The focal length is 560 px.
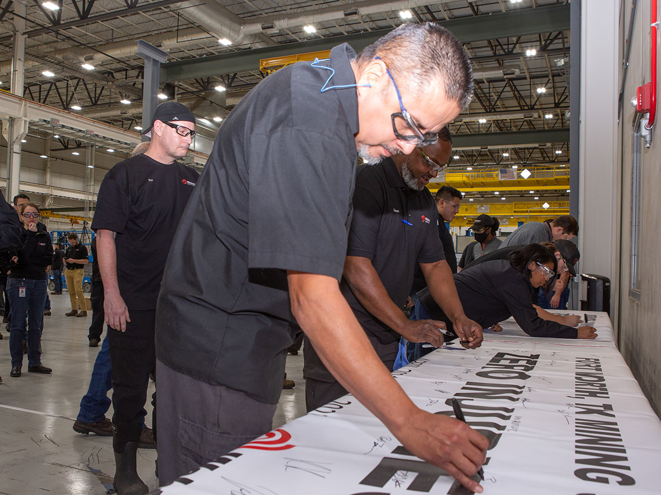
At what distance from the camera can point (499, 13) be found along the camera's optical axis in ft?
26.5

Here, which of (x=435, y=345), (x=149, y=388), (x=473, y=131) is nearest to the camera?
(x=435, y=345)

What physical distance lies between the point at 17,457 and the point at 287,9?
10.6m

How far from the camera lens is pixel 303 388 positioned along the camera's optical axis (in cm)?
439

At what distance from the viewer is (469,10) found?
38.1 ft

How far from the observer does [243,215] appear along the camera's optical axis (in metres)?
0.96

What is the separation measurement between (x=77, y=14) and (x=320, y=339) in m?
12.7

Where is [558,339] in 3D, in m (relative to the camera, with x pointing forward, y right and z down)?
(2.87, 1.12, 0.45)

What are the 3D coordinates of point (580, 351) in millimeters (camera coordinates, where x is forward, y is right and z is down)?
(2503, 1069, 446)

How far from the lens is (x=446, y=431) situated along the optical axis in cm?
86

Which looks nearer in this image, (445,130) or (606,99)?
(445,130)

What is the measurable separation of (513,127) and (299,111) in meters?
22.2

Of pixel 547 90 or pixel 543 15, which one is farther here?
pixel 547 90

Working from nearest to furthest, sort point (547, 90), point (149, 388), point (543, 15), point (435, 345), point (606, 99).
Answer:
point (435, 345) → point (149, 388) → point (606, 99) → point (543, 15) → point (547, 90)

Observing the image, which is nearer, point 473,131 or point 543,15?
point 543,15

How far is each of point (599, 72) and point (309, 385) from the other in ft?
17.4

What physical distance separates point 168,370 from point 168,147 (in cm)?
147

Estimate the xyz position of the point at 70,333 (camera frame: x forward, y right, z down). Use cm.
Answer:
(715, -340, 113)

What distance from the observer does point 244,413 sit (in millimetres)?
1061

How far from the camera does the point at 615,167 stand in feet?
18.3

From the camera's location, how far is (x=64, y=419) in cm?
333

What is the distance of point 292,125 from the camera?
0.85 metres

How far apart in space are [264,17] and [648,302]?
29.9 ft
